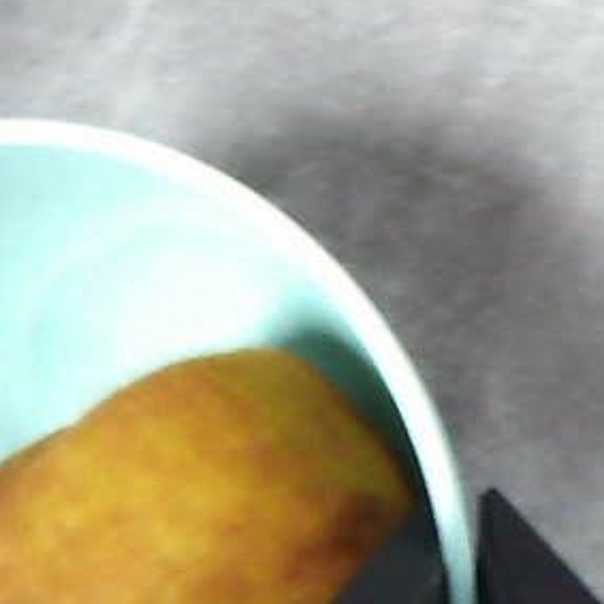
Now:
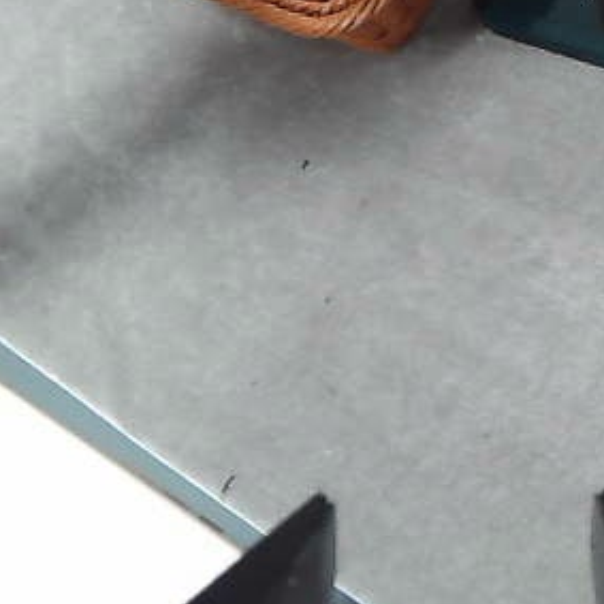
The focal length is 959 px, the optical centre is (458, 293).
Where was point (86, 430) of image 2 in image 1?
out of view
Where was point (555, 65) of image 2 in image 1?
out of view
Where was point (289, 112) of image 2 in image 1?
out of view
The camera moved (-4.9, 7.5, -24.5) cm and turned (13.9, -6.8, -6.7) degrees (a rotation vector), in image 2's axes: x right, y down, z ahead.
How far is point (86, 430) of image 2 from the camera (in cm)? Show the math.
Same point in image 1: out of view, so can't triangulate
Depth by eye ≈ 46.0 cm
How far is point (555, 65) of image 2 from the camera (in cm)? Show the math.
Same point in image 1: out of view, so can't triangulate
Depth by eye ≈ 44.3 cm
